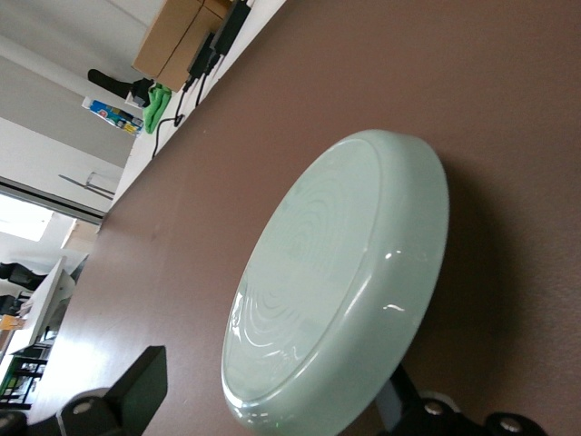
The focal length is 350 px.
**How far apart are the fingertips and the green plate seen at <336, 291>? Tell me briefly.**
5.5 centimetres in a straight line.

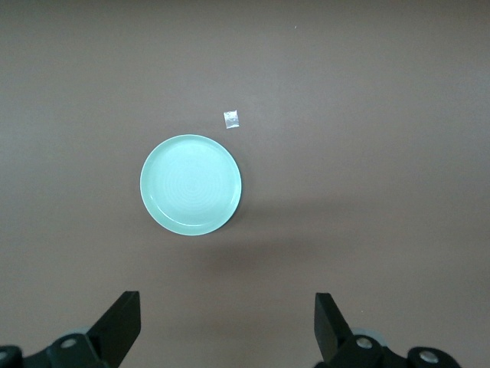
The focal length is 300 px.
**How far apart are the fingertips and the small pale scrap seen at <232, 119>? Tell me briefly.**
41.7 centimetres in a straight line.

